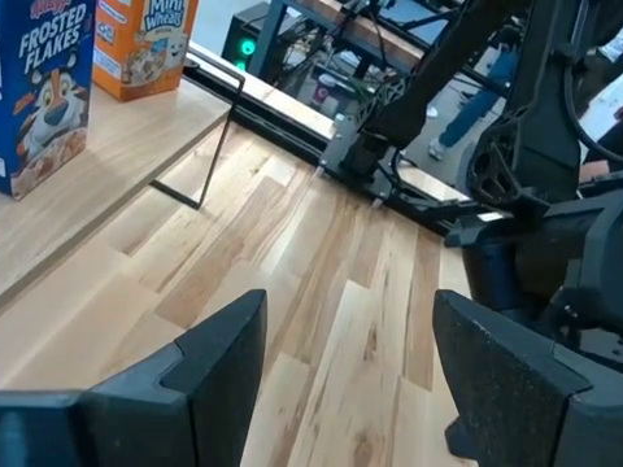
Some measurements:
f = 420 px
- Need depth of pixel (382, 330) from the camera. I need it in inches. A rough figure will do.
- 20 in.
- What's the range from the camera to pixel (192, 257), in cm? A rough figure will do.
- 47 cm.
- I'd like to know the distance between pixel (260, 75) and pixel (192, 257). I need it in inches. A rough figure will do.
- 59 in.
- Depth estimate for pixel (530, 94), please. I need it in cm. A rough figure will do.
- 33 cm.
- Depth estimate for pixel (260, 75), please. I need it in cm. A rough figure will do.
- 179 cm.
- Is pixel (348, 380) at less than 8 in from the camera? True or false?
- False.
